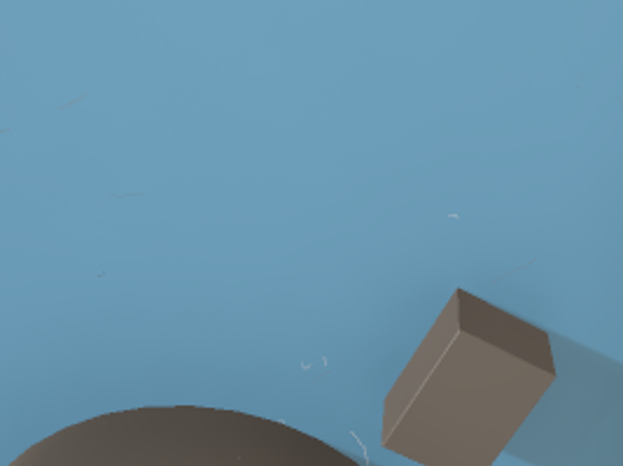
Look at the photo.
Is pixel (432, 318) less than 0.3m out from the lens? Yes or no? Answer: yes
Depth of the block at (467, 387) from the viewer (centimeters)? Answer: 19.8cm
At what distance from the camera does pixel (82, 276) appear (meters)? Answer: 0.217m
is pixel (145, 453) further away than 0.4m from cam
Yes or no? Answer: no
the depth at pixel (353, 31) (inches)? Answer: 7.4in
